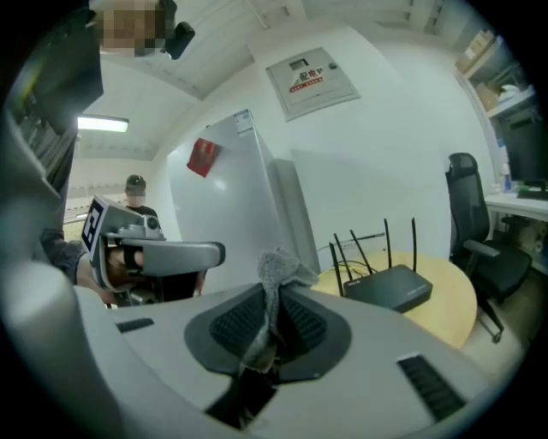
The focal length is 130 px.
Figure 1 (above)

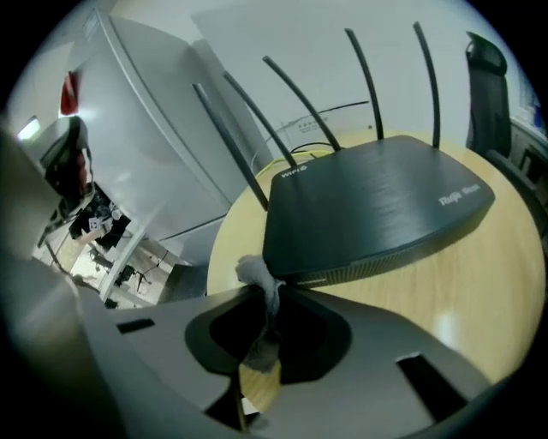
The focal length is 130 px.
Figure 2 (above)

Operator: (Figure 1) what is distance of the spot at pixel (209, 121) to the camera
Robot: It's roughly 121.2 centimetres from the lens.
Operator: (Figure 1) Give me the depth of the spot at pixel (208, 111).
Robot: Approximately 120.4 centimetres.
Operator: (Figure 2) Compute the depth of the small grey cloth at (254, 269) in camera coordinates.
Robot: About 10.0 centimetres.
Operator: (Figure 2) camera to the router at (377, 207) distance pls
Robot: Somewhere near 8.8 centimetres.
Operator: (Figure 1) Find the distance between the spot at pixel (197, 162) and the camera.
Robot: Maybe 49.5 centimetres.
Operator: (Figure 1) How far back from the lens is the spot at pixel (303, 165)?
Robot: The camera is 70.8 centimetres from the spot at pixel (303, 165).
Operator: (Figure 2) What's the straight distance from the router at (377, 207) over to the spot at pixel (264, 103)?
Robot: Close to 49.7 centimetres.
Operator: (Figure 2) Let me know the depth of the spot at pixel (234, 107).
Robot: About 54.9 centimetres from the camera.
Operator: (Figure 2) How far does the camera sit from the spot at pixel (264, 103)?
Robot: It's 36.7 centimetres away.
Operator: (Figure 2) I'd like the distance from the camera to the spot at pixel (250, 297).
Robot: Around 8.3 centimetres.
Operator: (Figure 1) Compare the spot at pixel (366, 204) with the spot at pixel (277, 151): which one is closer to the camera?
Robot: the spot at pixel (366, 204)
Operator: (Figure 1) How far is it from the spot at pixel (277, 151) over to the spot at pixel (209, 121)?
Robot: Straight line: 102.2 centimetres.
